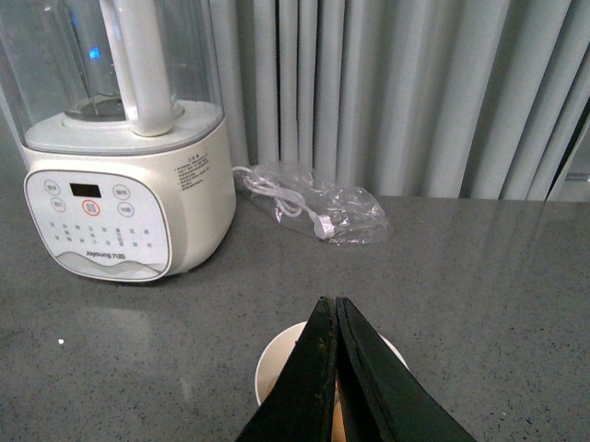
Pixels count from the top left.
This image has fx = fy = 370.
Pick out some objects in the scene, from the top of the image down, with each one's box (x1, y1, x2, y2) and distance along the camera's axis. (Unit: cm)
1. gray curtain: [211, 0, 590, 200]; 57.6 cm
2. clear plastic bag: [234, 162, 391, 244]; 55.0 cm
3. white power cord: [232, 167, 335, 239]; 56.4 cm

